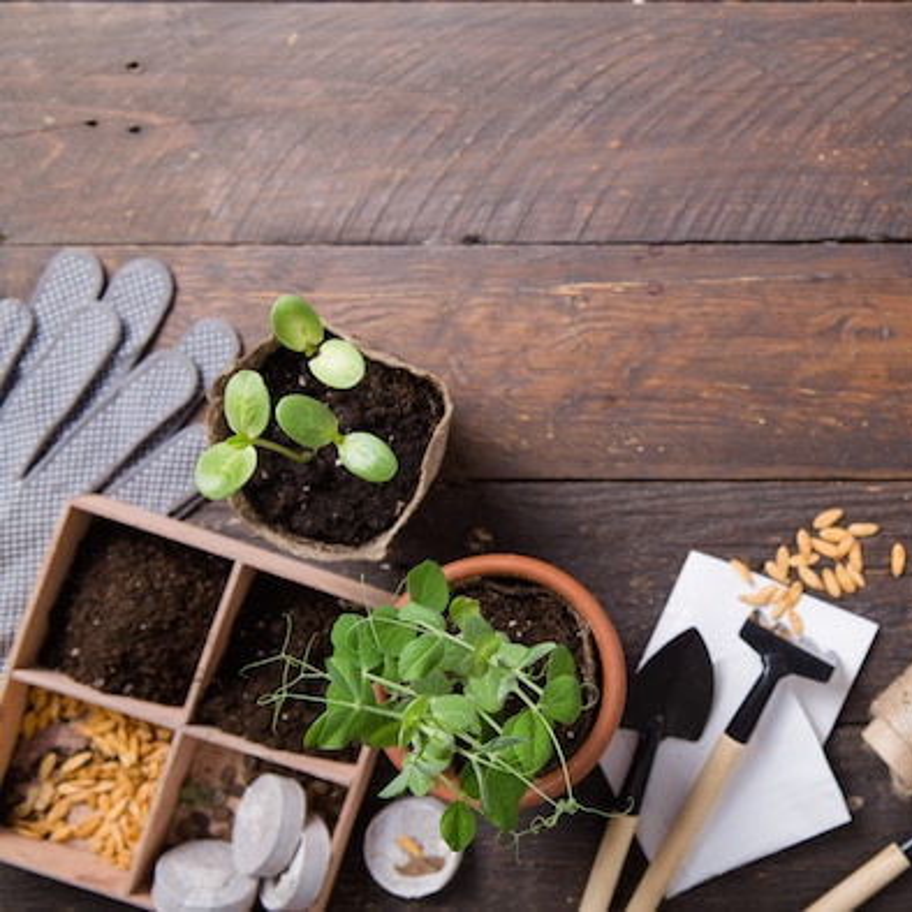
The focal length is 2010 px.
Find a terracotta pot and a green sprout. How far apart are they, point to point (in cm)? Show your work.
Terracotta pot: pixel (602, 649), depth ≈ 80.0 cm
Green sprout: pixel (445, 702), depth ≈ 71.1 cm
Offset in the image plane ≈ 5.1 cm
Depth offset = 80.0 − 71.1 = 8.9 cm
Straight-line distance = √(offset in the image plane² + depth offset²) = √(5.1² + 8.9²) = 10.3 cm
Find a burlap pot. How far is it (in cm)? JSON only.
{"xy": [318, 545], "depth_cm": 78.9}
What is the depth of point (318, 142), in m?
0.907
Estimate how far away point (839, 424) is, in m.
0.892
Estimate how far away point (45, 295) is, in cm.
90.1
